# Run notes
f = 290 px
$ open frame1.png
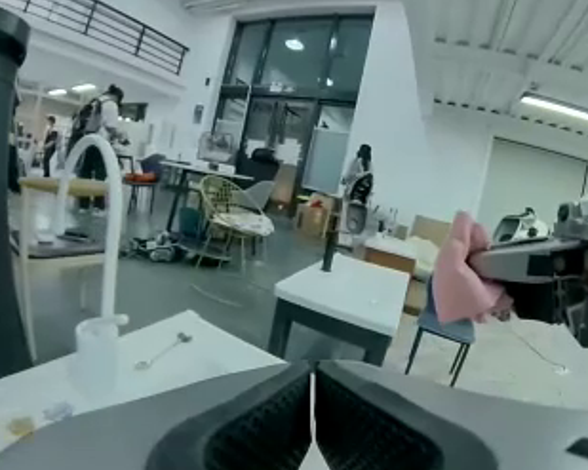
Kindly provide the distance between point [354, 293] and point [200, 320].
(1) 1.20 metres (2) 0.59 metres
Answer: (2)
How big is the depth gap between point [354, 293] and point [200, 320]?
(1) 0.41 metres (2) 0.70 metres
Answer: (1)
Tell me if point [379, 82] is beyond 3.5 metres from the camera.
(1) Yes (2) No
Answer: (1)
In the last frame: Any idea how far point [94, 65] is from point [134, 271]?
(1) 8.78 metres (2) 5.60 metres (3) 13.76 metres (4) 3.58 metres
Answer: (2)
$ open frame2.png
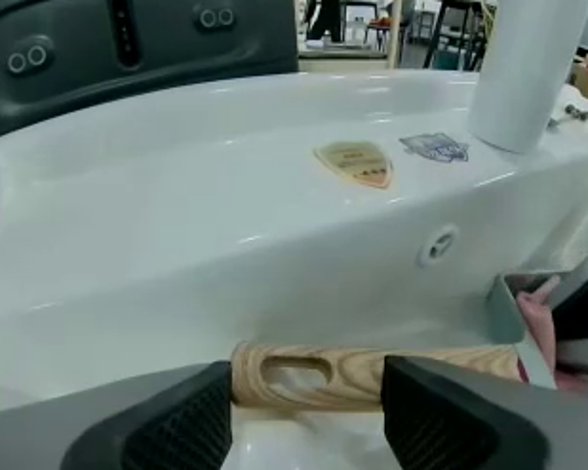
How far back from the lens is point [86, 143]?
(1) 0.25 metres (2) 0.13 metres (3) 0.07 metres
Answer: (2)
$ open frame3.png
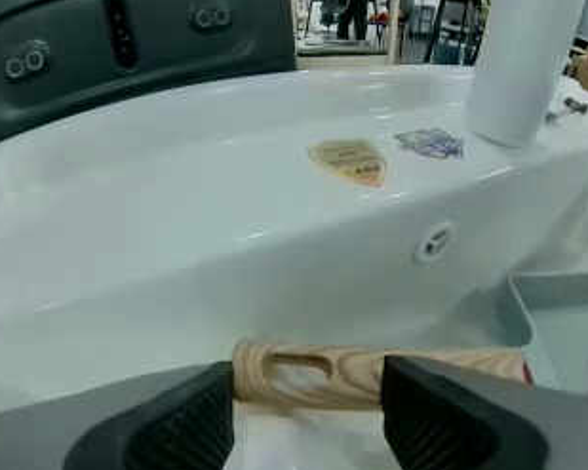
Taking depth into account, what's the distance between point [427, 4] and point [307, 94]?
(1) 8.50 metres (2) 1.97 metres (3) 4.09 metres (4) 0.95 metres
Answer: (3)
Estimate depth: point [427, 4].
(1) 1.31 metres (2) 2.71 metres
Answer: (2)
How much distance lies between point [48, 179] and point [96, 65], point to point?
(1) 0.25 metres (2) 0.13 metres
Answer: (1)
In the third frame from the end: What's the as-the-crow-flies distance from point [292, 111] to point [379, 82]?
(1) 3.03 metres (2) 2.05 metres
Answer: (2)
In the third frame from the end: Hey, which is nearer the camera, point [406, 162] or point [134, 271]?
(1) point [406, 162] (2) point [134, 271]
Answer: (2)
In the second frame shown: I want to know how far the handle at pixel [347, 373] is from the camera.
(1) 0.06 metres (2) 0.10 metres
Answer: (2)
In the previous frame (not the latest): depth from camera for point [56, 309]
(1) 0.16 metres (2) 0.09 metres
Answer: (2)
